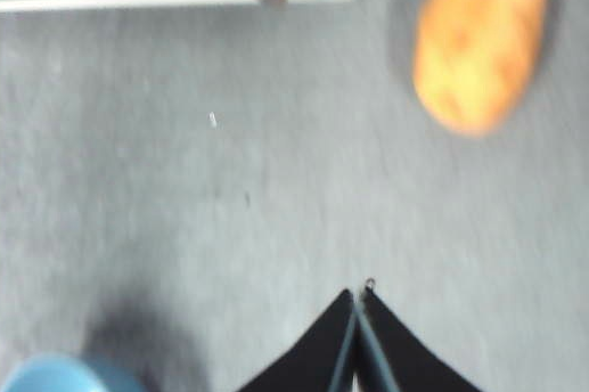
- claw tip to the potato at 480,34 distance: 18 cm
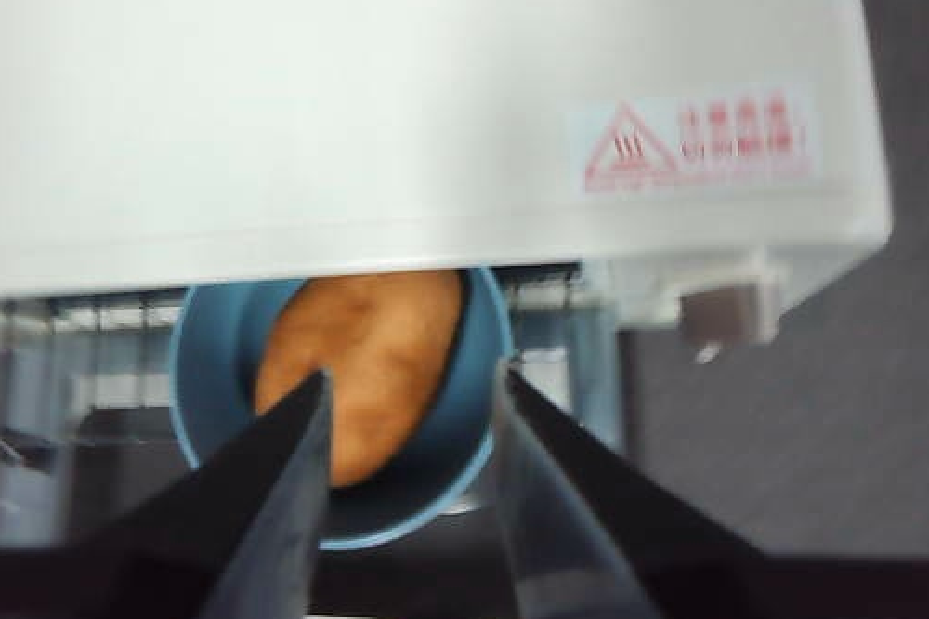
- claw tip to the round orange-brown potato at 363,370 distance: 14 cm
